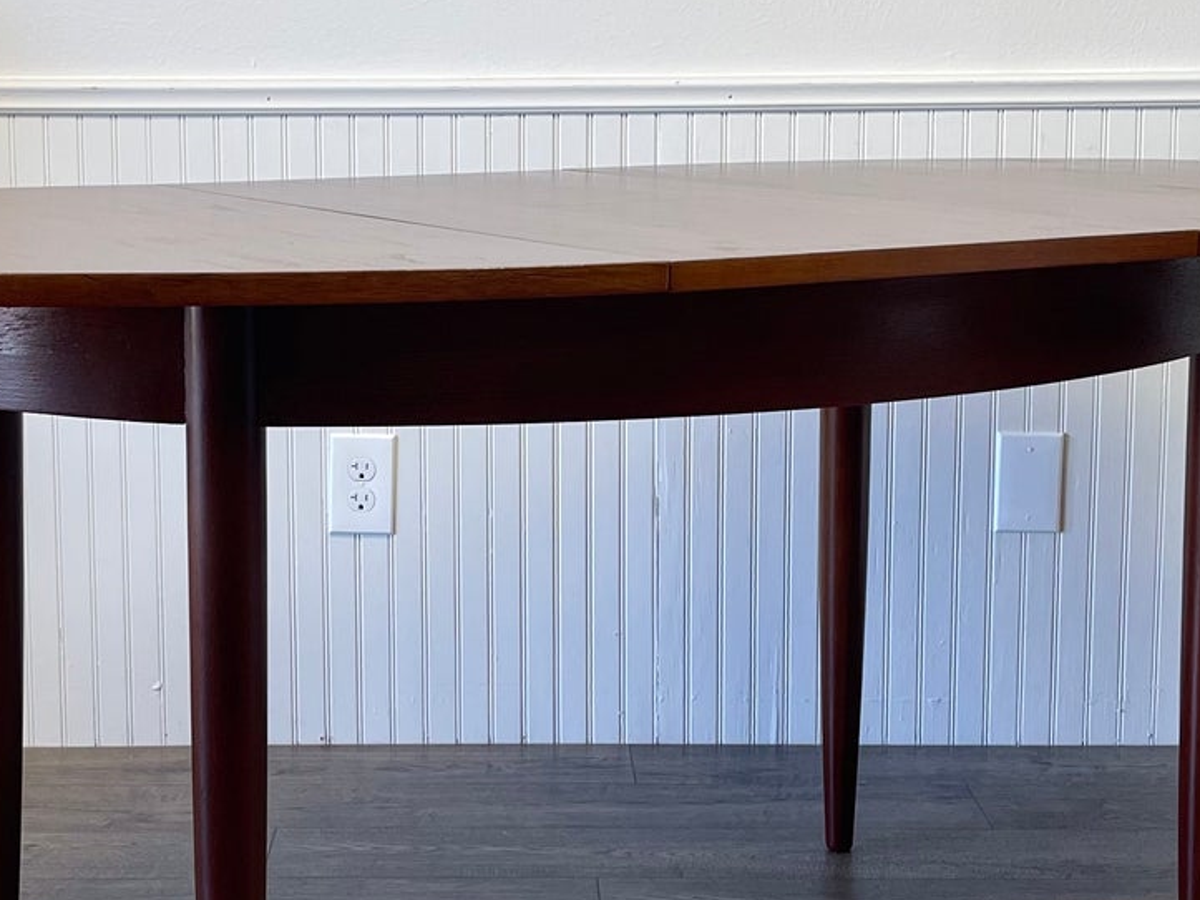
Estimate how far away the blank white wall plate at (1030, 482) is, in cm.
210.2
